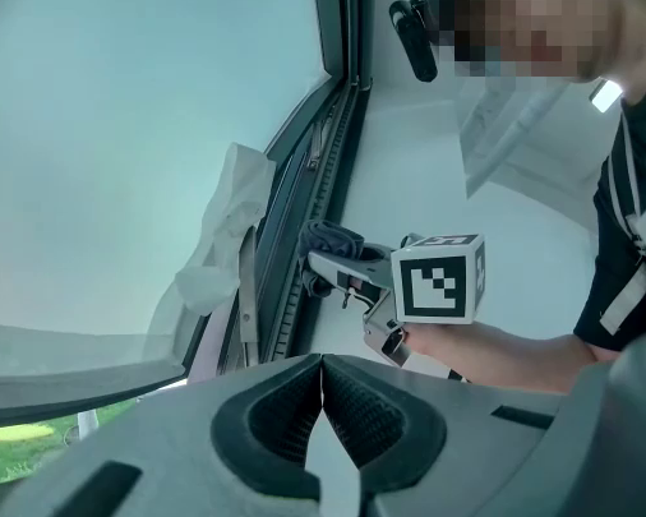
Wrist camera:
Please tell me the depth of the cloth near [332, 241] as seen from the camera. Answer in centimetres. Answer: It's roughly 23.9 cm from the lens.
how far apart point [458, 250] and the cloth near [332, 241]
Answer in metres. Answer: My estimate is 0.146 m.
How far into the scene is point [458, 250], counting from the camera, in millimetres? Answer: 121 mm.
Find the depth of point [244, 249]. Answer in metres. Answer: Close to 0.326 m.
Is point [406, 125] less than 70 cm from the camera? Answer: Yes
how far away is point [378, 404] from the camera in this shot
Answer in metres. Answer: I'd estimate 0.063 m.
